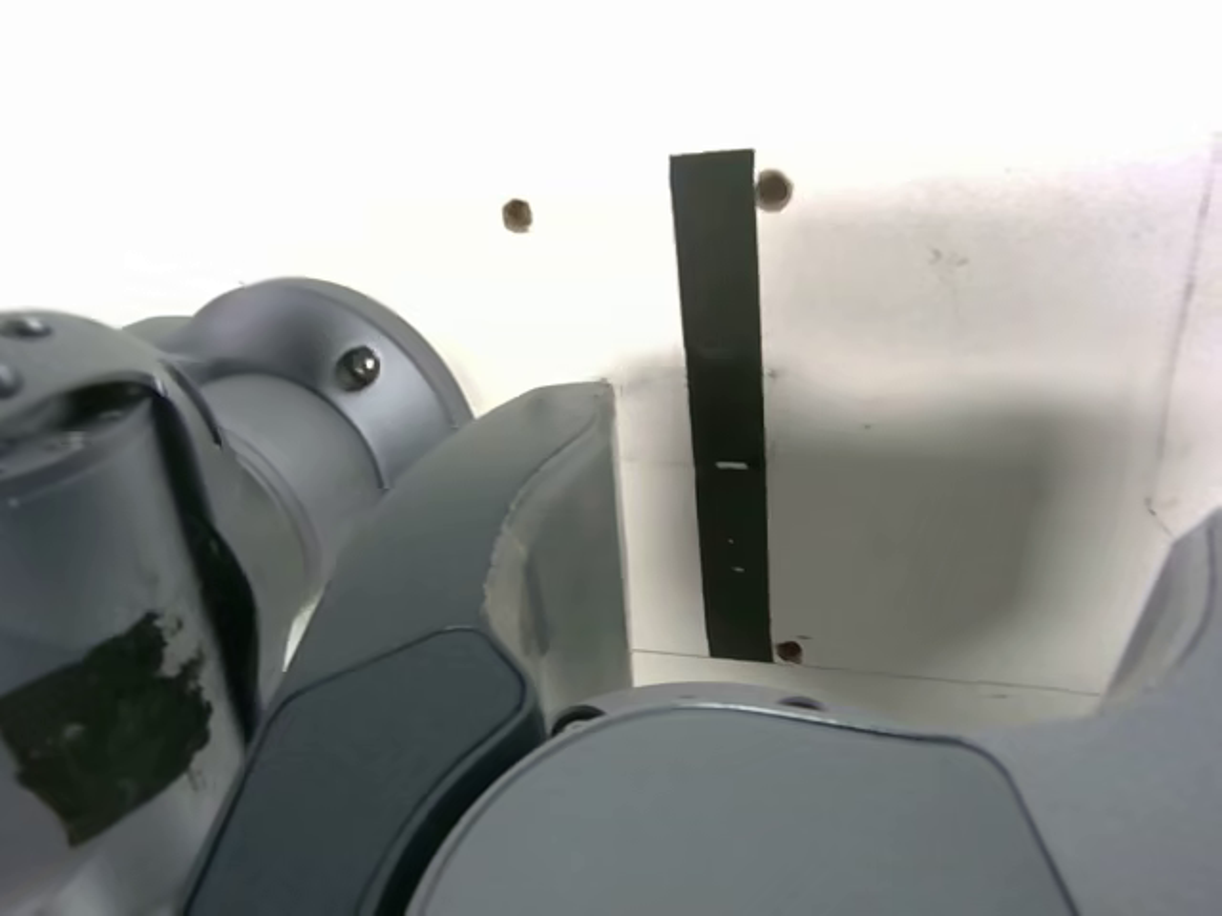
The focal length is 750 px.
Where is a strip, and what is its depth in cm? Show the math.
Position in the image: (720, 401)
Opposite edges: (689, 408), (761, 405)
Apparent span = sqrt((761 - 689)^2 + (408 - 405)^2) = 72 px
Actual span ≈ 1.9 cm
Distance from the camera = focal length * actual span / apparent span = 750 * 1.9 / 72 = 19.8 cm
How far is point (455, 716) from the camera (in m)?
0.07
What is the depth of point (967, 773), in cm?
5.4
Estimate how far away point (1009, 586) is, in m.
0.20
